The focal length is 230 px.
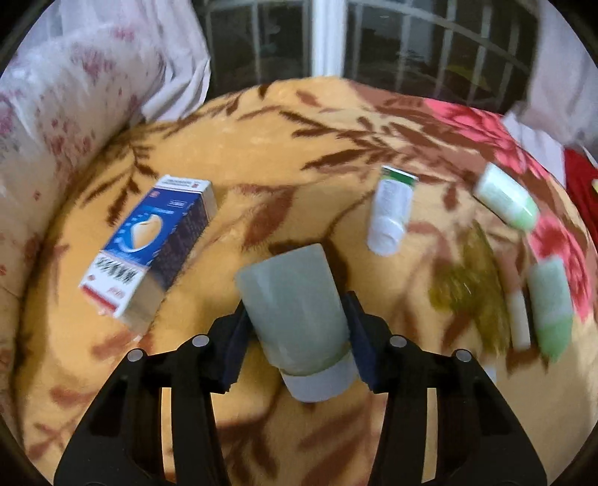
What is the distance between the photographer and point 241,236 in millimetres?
161

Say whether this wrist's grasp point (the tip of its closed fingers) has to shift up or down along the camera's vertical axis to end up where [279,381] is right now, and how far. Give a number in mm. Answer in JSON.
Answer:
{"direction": "down", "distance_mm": 39}

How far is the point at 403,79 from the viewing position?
402mm

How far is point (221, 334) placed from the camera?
0.084 m

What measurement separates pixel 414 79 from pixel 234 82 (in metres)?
0.429

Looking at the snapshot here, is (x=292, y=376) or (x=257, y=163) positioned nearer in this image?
(x=292, y=376)

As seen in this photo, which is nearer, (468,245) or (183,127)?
(468,245)

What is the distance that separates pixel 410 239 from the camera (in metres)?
0.163

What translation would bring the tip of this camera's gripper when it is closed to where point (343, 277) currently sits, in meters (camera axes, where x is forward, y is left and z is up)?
(0.013, -0.027, 0.013)

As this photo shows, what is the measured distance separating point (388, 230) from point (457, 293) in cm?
6.8

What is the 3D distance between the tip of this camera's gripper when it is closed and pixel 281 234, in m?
0.054

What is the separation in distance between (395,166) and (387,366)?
0.210 m

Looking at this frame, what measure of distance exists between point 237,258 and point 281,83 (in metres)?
0.312

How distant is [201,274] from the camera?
14.0 cm

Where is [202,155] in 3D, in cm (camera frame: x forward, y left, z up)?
(22.9, 11.1, 9.9)

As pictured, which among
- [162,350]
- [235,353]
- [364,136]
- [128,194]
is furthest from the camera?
[364,136]

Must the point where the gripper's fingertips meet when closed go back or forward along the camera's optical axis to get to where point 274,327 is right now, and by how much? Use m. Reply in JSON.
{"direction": "back", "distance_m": 0.042}

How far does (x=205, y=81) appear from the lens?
306 millimetres

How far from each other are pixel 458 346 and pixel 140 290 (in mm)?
199

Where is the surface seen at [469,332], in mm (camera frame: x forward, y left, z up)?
(121, -119, -63)

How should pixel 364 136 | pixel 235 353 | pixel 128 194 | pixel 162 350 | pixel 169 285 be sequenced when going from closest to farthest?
1. pixel 235 353
2. pixel 162 350
3. pixel 169 285
4. pixel 128 194
5. pixel 364 136

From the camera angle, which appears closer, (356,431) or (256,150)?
(356,431)

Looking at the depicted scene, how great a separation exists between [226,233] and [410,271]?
0.134 metres

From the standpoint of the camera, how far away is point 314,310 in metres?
0.089

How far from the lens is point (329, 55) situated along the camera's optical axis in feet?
0.944

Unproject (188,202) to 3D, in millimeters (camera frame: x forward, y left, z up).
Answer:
(142, 76, 28)

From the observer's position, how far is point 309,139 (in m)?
0.242
